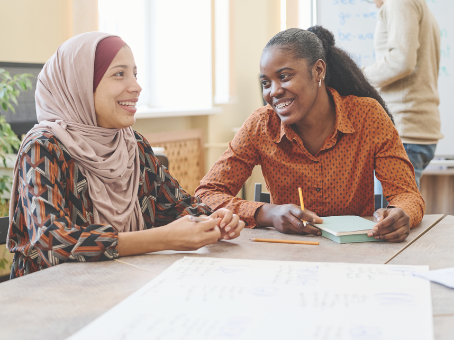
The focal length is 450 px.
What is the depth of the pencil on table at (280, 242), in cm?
115.0
